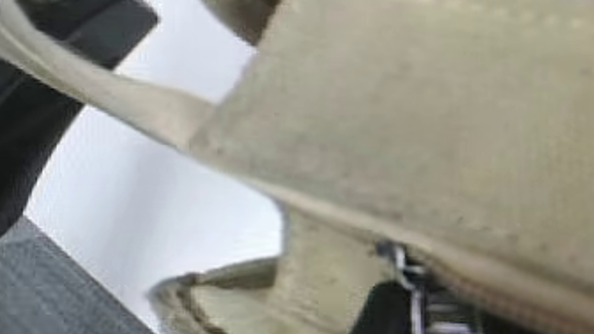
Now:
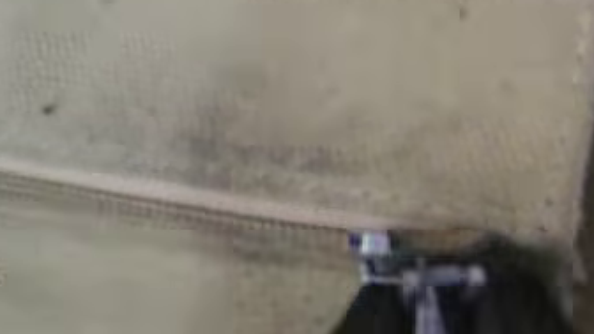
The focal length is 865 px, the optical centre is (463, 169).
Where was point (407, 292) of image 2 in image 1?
moved
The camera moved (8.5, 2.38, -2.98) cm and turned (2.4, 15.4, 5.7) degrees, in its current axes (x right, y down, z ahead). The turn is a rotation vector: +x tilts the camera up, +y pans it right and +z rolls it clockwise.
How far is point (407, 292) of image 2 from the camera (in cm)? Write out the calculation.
Same point in image 1: it moved, so can't triangulate
Depth ≈ 11.2 cm
